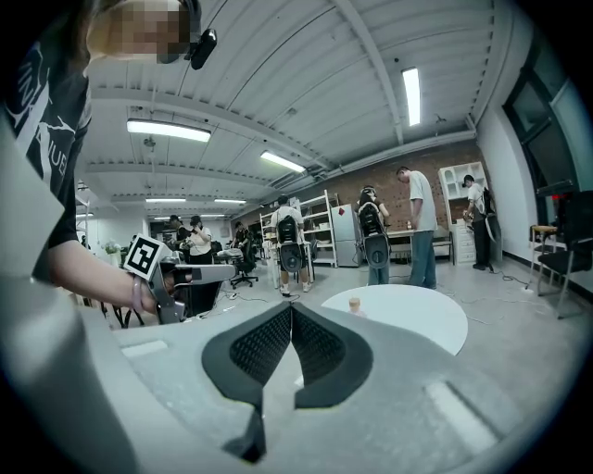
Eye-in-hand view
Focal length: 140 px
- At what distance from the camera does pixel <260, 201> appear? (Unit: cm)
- 563 centimeters.
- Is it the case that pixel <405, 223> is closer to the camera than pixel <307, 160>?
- Yes.
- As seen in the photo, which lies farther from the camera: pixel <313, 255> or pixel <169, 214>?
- Pixel <169, 214>.
